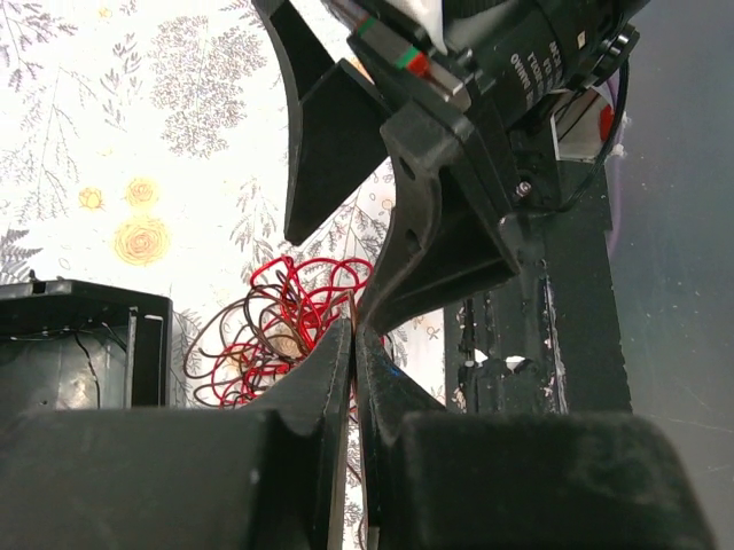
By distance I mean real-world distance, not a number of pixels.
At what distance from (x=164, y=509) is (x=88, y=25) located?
49.9cm

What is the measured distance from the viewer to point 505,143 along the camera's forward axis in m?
0.158

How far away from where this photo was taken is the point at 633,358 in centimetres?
34.6

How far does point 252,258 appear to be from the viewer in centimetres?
34.6

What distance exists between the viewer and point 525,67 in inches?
5.88

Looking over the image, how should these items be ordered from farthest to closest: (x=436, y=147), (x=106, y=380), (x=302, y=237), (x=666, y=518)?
1. (x=106, y=380)
2. (x=302, y=237)
3. (x=436, y=147)
4. (x=666, y=518)

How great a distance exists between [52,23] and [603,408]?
56.4 centimetres

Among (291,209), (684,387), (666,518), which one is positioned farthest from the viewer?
(684,387)

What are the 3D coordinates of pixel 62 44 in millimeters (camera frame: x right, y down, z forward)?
(-261, -207, 392)

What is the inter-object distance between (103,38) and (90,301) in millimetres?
274

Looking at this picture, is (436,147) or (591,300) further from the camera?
(591,300)

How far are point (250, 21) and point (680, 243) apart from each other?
43.2 cm

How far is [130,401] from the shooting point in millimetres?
266

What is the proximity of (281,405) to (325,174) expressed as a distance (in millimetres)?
164

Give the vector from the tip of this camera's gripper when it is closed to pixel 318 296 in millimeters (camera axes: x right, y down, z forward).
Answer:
(-29, -5, 192)

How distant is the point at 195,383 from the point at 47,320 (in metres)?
0.101

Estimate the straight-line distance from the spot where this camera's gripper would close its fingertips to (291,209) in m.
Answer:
0.102

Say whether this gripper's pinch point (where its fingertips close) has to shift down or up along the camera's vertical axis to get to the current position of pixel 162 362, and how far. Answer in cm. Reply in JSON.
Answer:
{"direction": "down", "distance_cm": 3.6}

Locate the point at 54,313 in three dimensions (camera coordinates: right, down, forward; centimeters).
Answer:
(-18.7, 2.1, 27.5)

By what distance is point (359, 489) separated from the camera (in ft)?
0.996

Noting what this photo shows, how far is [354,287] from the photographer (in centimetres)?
34.3

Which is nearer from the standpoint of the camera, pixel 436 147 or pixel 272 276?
pixel 436 147

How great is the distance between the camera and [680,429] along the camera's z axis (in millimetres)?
33

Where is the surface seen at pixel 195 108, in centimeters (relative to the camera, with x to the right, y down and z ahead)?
(-13.9, -14.6, 38.2)

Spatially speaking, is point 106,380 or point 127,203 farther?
point 127,203

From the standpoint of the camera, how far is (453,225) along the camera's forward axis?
163 mm

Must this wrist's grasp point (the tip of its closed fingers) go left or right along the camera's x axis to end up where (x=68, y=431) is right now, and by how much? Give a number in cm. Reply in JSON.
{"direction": "left", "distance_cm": 2.0}
